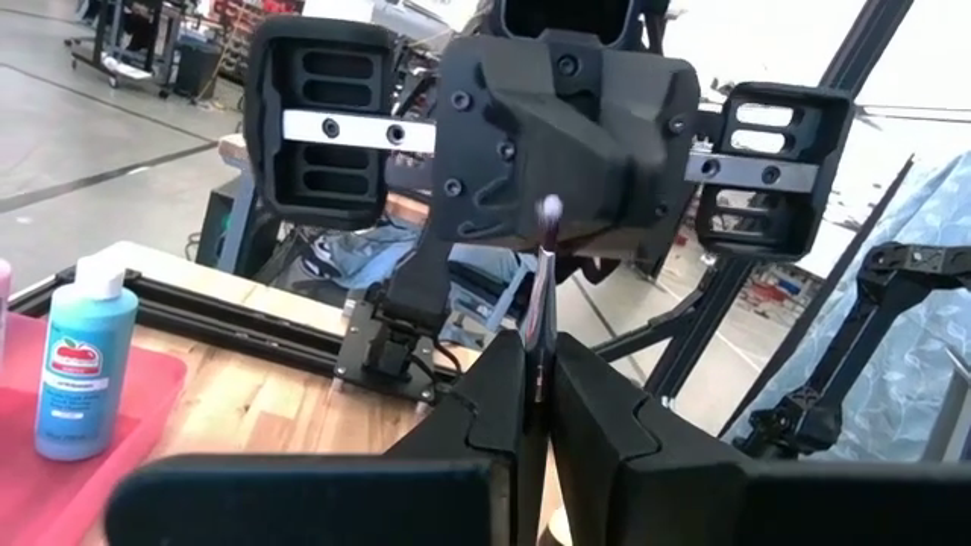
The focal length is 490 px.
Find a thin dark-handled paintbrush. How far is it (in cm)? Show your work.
Location: (540, 313)
Endpoints: (536, 402), (546, 196)
Size in the image = √((546 − 536)² + (402 − 196)²) = 206 px
Real size ≈ 4.2 cm
Distance from the camera = focal length × real size ÷ size in the image = 490 × 4.2 ÷ 206 = 10.0 cm
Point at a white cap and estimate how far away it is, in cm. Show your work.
Location: (99, 275)
Endpoints: (94, 299), (103, 258)
Size in the image = √((103 − 94)² + (299 − 258)²) = 42 px
Real size ≈ 3.1 cm
Distance from the camera = focal length × real size ÷ size in the image = 490 × 3.1 ÷ 42 = 36.2 cm
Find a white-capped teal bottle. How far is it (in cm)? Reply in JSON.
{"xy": [93, 304], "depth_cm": 34.8}
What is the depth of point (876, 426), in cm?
192.1
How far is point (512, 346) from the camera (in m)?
0.095
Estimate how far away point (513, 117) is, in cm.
12.1
